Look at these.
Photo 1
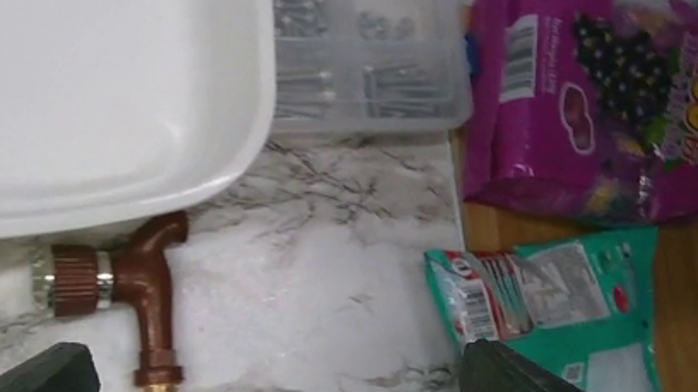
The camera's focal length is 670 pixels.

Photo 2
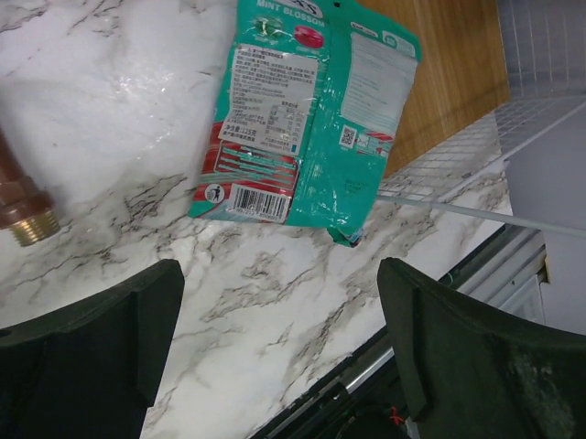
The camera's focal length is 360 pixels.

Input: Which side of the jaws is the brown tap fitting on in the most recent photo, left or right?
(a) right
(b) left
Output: b
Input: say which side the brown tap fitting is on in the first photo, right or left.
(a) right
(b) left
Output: b
